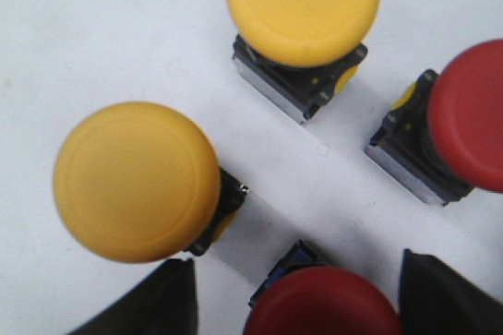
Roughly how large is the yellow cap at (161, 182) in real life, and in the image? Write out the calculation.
Actual size ≈ 3.8 cm
Endpoints: (53, 182), (220, 182)
Size in pixels = 220 − 53 = 167 px
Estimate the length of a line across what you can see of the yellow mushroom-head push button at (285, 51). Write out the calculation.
Actual size ≈ 4.4 cm
Endpoints: (233, 51), (366, 51)
Size in pixels = 366 − 233 = 133 px
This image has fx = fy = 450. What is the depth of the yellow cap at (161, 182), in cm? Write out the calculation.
Depth = focal length × actual size / size in pixels = 450 × 3.8 / 167 = 10.2 cm
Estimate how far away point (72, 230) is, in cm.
10.5
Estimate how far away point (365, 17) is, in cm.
11.1
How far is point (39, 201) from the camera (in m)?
0.177
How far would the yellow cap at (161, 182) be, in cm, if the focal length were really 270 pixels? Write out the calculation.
Depth = focal length × actual size / size in pixels = 270 × 3.8 / 167 = 6.1 cm
